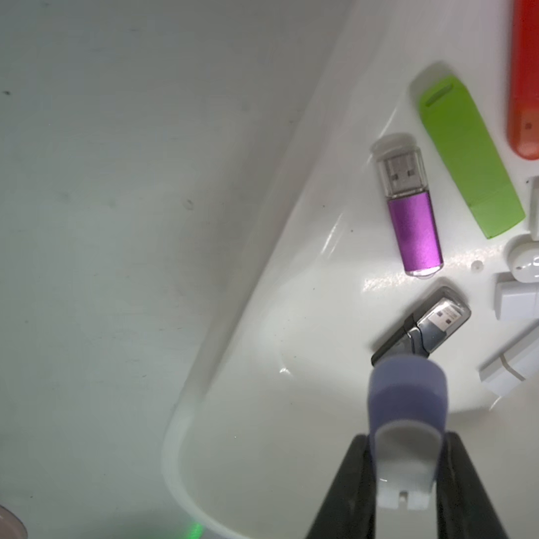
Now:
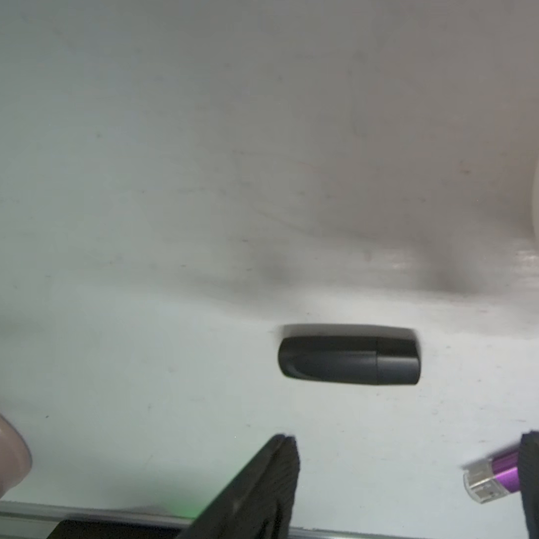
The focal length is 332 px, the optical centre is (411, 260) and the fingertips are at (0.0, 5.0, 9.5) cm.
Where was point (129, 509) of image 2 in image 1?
out of view
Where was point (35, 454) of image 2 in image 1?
[28, 526]
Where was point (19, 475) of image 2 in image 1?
out of view
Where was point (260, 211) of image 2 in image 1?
[140, 344]
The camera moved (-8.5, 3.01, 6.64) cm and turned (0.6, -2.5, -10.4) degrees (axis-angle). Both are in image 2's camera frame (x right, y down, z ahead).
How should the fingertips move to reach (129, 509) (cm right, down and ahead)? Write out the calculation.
Same point in image 1: out of view, so can't triangulate
Estimated depth ≈ 19.3 cm
Right of the camera ≈ -16.4 cm
Down from the camera ≈ 13.6 cm
Offset = (right, down, depth) - fingertips = (-16.4, 13.6, 19.3) - (0.0, 5.0, 9.5) = (-16.4, 8.6, 9.8) cm
Between the fingers? no
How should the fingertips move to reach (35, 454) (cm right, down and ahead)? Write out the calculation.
Same point in image 1: (28, 526)
Lens distortion: small, but non-square pixels can throw off triangulation
Estimated depth ≈ 17.3 cm
Right of the camera ≈ -19.7 cm
Down from the camera ≈ 9.5 cm
Offset = (right, down, depth) - fingertips = (-19.7, 9.5, 17.3) - (0.0, 5.0, 9.5) = (-19.7, 4.5, 7.8) cm
Between the fingers? no
